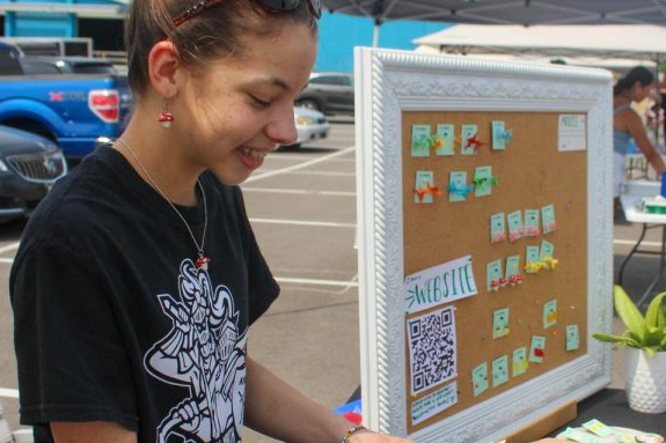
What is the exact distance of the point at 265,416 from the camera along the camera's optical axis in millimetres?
1696

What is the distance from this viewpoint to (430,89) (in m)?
1.82

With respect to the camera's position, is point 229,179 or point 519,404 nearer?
point 229,179

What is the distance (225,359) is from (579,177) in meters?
1.38

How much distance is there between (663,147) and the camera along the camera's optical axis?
1566 cm

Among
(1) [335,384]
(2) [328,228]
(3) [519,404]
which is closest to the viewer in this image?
(3) [519,404]

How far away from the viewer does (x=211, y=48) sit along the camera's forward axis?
1.30 meters

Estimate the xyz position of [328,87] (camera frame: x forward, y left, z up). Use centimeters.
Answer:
(2318, 12, 371)

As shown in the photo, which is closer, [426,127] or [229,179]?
[229,179]

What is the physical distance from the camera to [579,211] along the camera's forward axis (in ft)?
8.02

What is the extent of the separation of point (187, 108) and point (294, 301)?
5.31m

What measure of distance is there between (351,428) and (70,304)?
700mm

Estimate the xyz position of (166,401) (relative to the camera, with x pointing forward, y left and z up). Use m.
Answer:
(1.31, 0.26, -0.28)

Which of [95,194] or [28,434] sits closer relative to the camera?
[95,194]

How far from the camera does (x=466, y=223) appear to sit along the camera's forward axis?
197 cm

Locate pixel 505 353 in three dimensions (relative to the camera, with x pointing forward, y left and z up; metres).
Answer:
(2.11, -0.44, -0.34)

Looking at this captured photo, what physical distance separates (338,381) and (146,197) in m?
3.72

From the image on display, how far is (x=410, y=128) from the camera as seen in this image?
1782mm

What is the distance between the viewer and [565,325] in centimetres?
239

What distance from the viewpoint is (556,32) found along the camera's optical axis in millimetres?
17983

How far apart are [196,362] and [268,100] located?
44 cm

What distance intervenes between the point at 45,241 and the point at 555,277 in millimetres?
1546

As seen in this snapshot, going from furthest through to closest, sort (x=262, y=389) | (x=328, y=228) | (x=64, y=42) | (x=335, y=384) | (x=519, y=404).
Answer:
(x=64, y=42) > (x=328, y=228) > (x=335, y=384) > (x=519, y=404) > (x=262, y=389)
